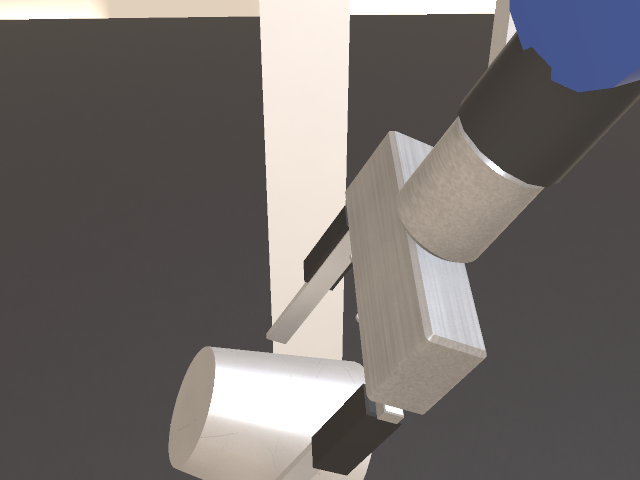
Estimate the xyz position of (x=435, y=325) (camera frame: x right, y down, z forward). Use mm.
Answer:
(39, 29, 271)

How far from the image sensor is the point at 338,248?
0.378 metres

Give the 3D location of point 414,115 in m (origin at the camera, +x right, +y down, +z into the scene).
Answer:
(0.374, -0.493, 3.137)

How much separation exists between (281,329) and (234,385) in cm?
5.6

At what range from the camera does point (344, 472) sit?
32.7 cm

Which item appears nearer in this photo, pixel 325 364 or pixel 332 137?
pixel 325 364

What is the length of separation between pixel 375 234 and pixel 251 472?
5.20 inches

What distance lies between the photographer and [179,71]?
3534 mm

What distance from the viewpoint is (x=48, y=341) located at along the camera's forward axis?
1978mm

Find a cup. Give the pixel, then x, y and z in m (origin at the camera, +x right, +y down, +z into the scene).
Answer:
(256, 412), at (-0.030, 0.080, 0.369)

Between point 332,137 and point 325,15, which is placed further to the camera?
point 332,137

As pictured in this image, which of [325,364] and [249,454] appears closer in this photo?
[249,454]

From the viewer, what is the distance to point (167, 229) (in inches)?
95.29

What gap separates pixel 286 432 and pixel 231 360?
0.043 meters

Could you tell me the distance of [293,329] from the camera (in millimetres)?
420

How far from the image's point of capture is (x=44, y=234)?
94.31 inches

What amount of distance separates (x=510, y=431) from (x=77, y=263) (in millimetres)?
1282

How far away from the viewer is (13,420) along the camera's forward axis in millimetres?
1752
